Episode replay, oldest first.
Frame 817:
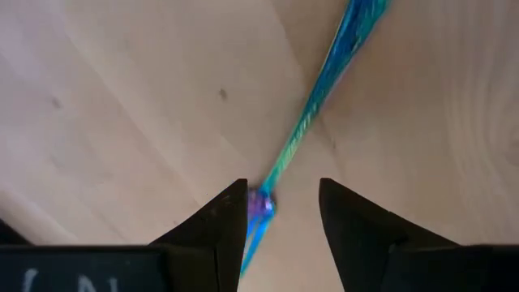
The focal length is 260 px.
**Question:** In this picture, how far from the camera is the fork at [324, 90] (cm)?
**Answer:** It's roughly 10.7 centimetres from the lens.

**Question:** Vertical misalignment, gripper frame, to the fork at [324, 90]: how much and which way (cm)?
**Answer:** 4.1 centimetres up.

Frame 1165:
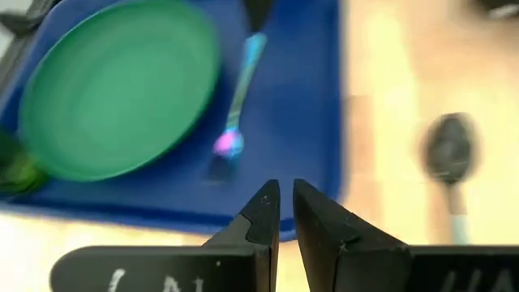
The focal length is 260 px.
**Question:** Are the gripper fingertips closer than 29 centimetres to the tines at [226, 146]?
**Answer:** yes

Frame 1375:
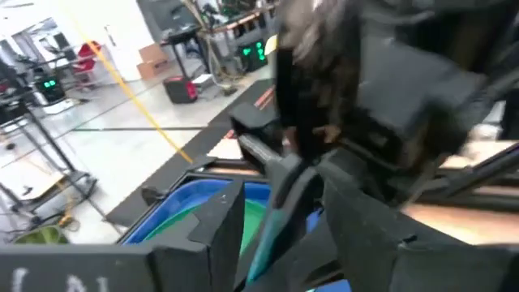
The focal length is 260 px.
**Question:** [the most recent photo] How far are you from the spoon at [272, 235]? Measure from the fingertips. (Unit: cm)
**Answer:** roughly 3.1 centimetres

